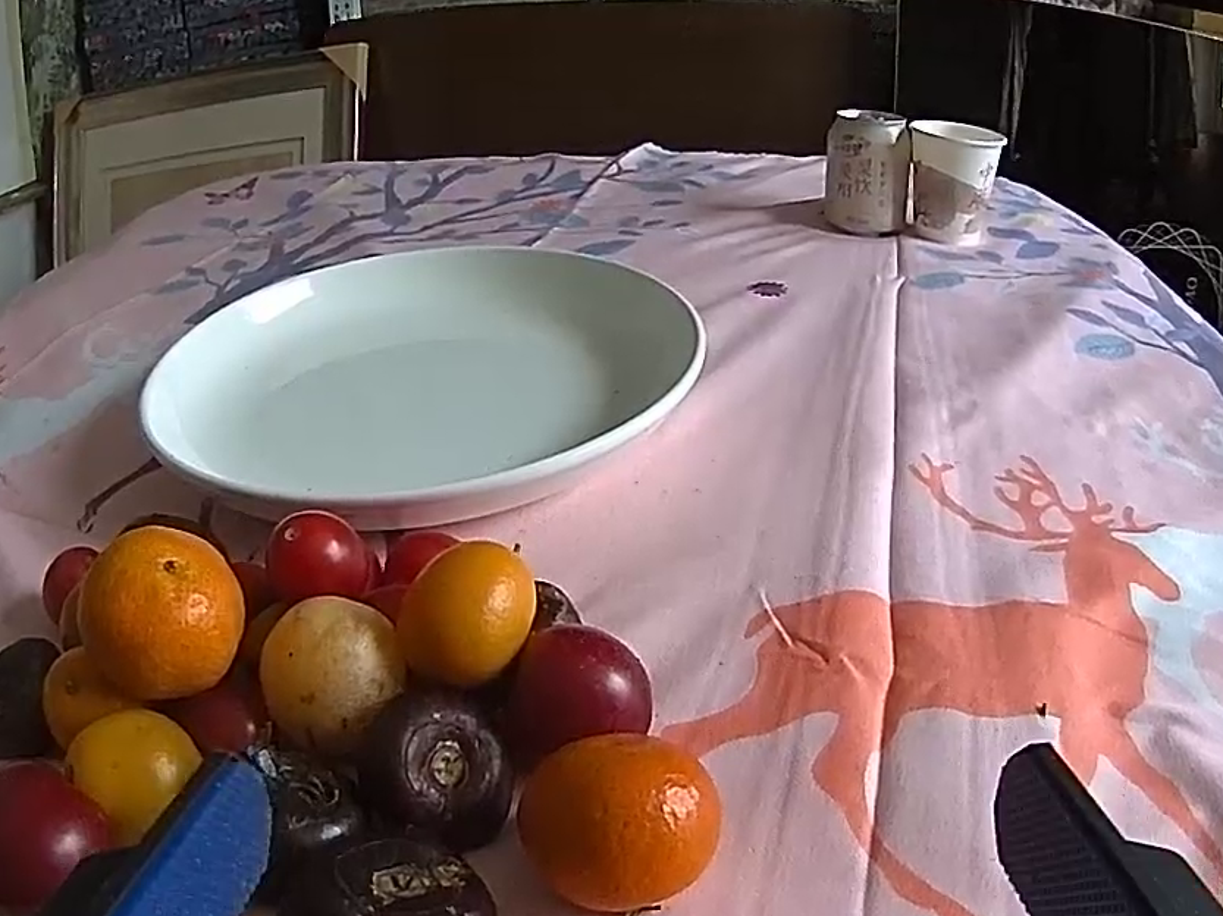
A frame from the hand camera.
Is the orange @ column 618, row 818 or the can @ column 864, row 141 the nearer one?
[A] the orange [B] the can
A
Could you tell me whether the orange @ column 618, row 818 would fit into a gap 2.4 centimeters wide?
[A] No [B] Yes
A
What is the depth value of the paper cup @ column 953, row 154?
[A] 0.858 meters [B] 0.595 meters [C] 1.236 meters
B
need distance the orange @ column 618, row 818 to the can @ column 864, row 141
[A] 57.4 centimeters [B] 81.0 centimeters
A
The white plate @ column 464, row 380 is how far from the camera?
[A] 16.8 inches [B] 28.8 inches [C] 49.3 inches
A
